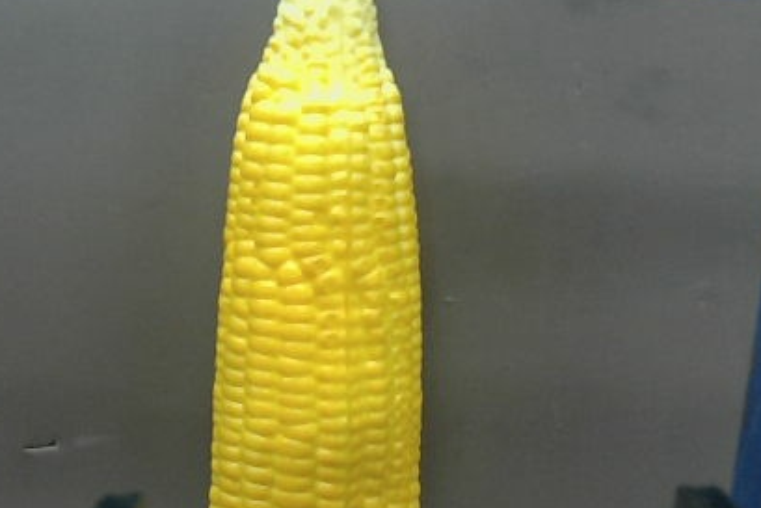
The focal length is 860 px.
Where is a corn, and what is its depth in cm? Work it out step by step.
Pixel: (317, 408)
Edge pixels: (221, 290), (420, 294)
Size in the image = sqrt((420 - 221)^2 + (294 - 290)^2) = 199 px
Real size ≈ 4.6 cm
Depth = focal length * real size / size in the image = 860 * 4.6 / 199 = 19.9 cm
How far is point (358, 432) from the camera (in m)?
0.188
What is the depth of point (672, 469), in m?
0.234
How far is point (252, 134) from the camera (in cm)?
18.9
